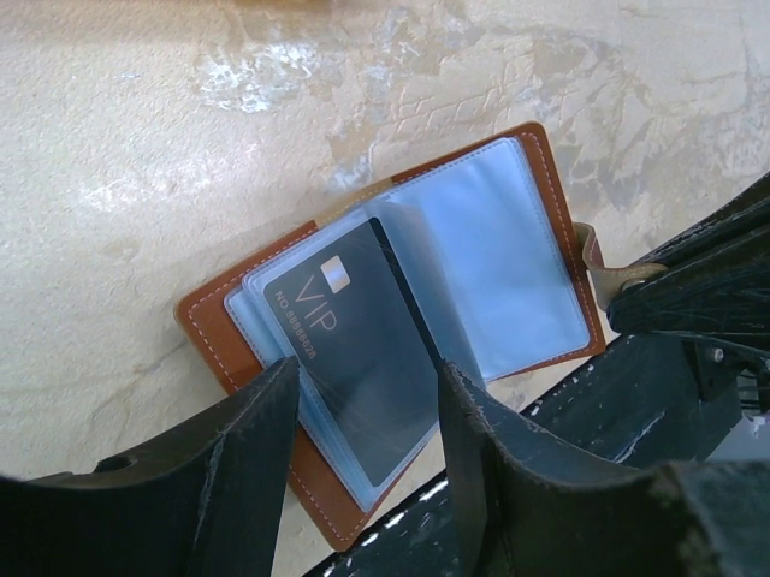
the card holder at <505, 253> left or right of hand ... right
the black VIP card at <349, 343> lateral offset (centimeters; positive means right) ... -0.7
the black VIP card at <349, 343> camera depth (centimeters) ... 16.3
